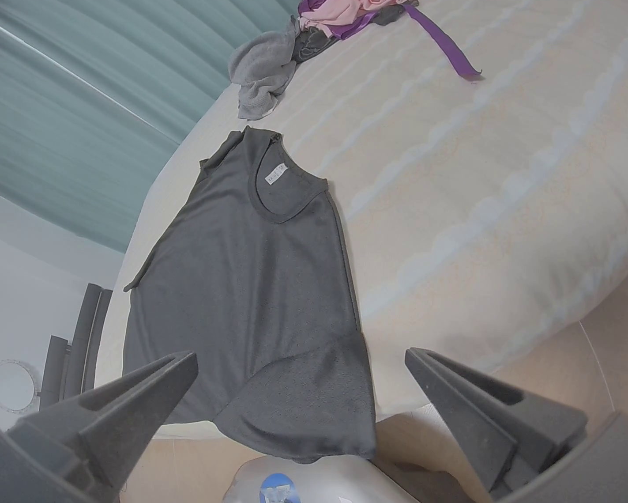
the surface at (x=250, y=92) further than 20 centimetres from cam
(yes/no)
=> yes
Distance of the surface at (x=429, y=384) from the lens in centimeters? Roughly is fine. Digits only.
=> 7
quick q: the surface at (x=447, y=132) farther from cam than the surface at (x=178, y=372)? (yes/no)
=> yes
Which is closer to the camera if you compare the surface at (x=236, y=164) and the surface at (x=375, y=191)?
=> surface at (x=375, y=191)
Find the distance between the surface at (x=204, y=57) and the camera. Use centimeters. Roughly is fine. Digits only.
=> 107
